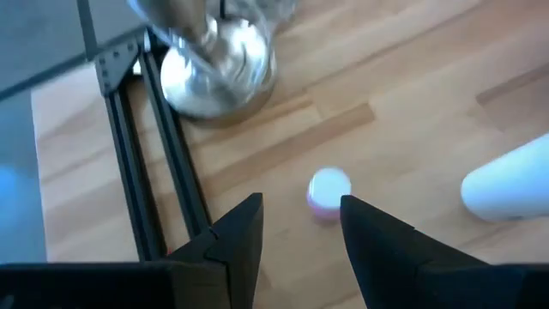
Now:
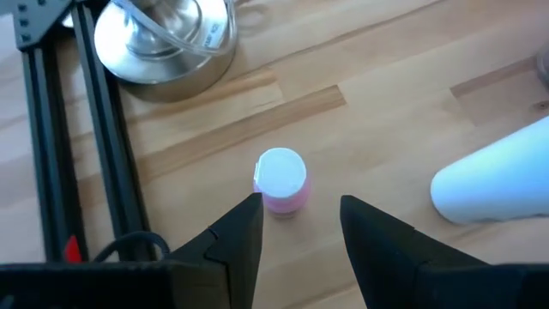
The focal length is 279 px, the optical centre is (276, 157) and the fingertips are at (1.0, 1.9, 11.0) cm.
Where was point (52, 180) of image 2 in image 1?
[138, 199]
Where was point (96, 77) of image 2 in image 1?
[163, 113]
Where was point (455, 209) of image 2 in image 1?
[486, 208]
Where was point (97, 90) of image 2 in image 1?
[165, 123]
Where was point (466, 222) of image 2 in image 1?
[498, 220]
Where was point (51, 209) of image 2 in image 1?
[139, 223]
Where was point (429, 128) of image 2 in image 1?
[456, 136]
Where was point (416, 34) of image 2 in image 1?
[439, 49]
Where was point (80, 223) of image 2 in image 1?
[161, 235]
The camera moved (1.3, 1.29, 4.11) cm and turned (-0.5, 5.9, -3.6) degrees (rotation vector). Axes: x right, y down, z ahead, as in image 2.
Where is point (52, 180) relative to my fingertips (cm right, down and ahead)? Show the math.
Match in image 1: (138, 199)
Lens distortion: small
Corrected for the turn = (138, 199) rotated by (0.5, -5.9, 3.6) degrees = (98, 189)
Disparity in x = 98 - 52 = 46 px
Pixels from centre = 98 - 276 = -178 px
Depth = (focal length × move right - pixels from centre × move ahead) / disparity = (279 × 1.3 - (-178) × 4.11) / 46 = (362.7 - (-731.58)) / 46 = 1094.28 / 46 = 23.8 cm
Right of the camera ≈ -19.4 cm
Down from the camera ≈ 2.0 cm
Offset = (right, down, depth) - fingertips = (-19.4, 2.0, 23.8) - (1.0, 1.9, 11.0) = (-20.4, 0.1, 12.8) cm
Between the fingers? no
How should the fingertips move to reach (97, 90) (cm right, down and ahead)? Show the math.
Match in image 1: (165, 123)
Lens distortion: small
Corrected for the turn = (165, 123) rotated by (0.5, -5.9, 3.6) degrees = (133, 111)
Disparity in x = 133 - 97 = 36 px
Pixels from centre = 133 - 276 = -143 px
Depth = (focal length × move right - pixels from centre × move ahead) / disparity = (279 × 1.3 - (-143) × 4.11) / 36 = (362.7 - (-587.73)) / 36 = 950.43 / 36 = 26.4 cm
Right of the camera ≈ -17.2 cm
Down from the camera ≈ -6.4 cm
Offset = (right, down, depth) - fingertips = (-17.2, -6.4, 26.4) - (1.0, 1.9, 11.0) = (-18.2, -8.3, 15.4) cm
Between the fingers? no
